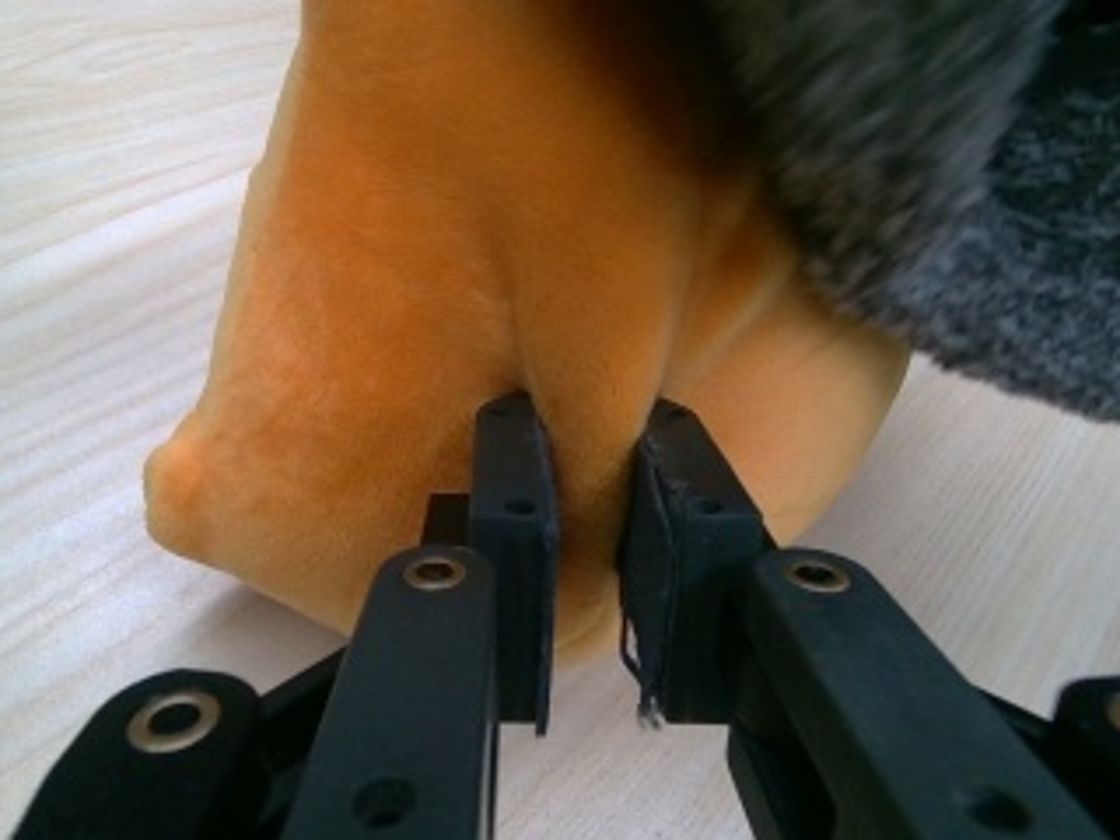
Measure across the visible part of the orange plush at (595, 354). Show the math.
Real span: about 10.6 cm
Endpoints: (242, 233), (864, 447)
Apparent span = sqrt((864 - 242)^2 + (447 - 233)^2) = 658 px
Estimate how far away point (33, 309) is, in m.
0.18
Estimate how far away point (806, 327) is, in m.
0.10
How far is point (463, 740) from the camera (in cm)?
5.3
